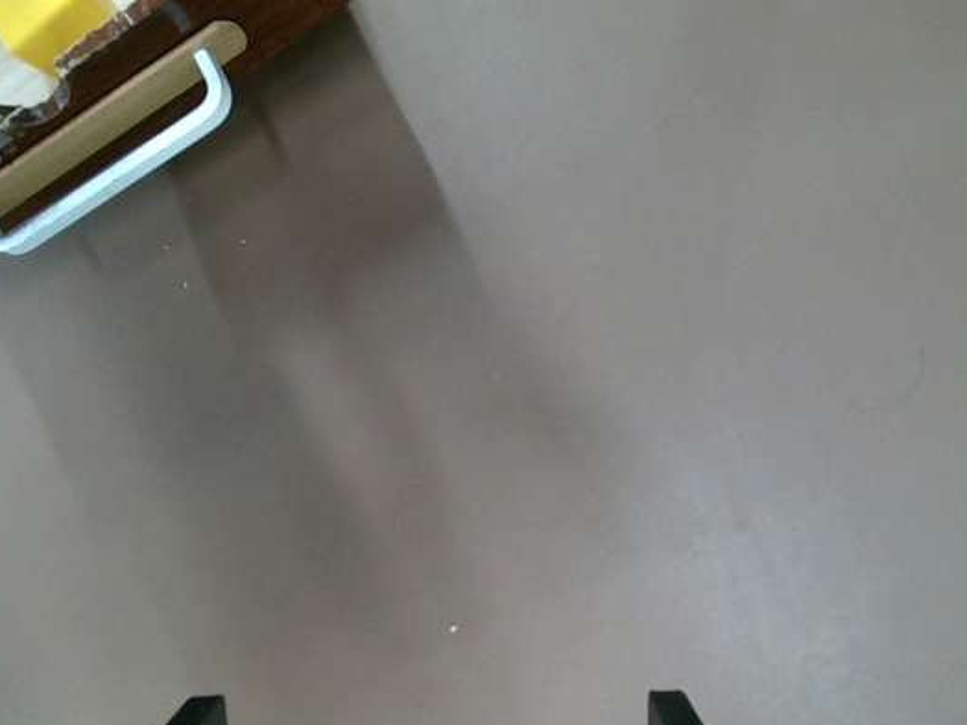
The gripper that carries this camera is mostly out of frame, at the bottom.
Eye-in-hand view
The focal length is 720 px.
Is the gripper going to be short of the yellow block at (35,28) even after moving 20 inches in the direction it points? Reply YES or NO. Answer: NO.
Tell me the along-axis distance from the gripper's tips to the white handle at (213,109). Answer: Estimated 22.7 centimetres.
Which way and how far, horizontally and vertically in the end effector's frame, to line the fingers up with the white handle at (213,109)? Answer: The gripper should go 12.7 centimetres to the left and 20.8 centimetres up.
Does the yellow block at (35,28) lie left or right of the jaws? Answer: Confirmed: left.
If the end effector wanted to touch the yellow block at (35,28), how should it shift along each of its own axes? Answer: In the end effector's own frame, reaching the yellow block at (35,28) takes a move of 21.5 centimetres to the left, 24.7 centimetres up and 22.7 centimetres forward.
